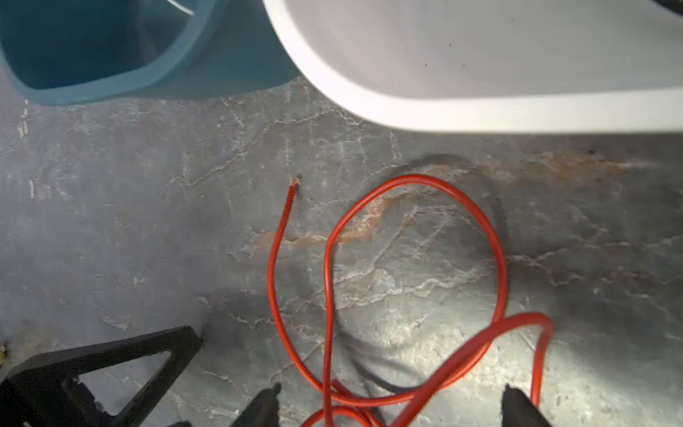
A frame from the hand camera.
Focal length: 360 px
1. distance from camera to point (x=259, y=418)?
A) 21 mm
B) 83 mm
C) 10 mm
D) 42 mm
B
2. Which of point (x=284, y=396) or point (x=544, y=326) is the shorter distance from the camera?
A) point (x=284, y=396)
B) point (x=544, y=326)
B
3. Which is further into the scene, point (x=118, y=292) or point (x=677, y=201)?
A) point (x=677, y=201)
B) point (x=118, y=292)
B
